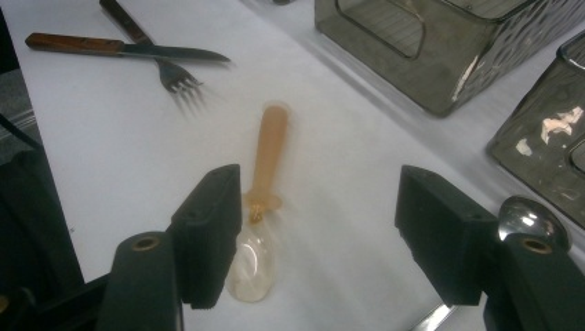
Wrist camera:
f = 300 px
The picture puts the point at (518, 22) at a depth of 6.6 inches.
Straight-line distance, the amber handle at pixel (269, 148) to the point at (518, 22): 6.3 inches.
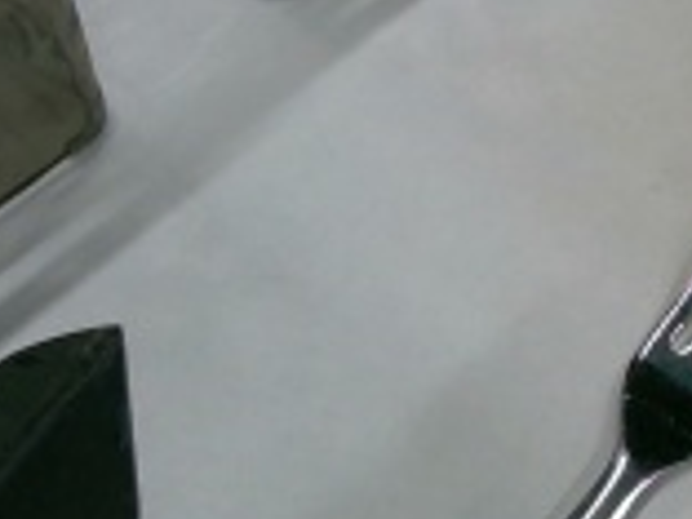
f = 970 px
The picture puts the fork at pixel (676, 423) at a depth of 7.0 inches.
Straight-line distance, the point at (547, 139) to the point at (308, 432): 3.4 inches.
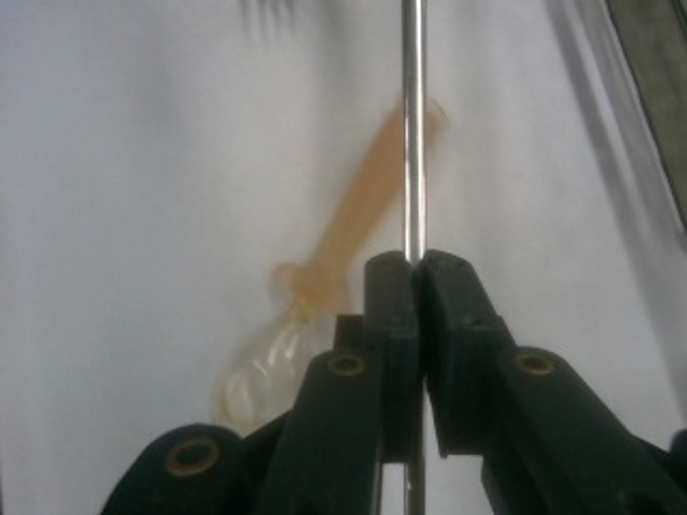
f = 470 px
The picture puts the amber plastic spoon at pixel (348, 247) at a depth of 6.0 inches.
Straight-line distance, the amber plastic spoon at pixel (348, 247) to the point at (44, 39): 5.4 inches.
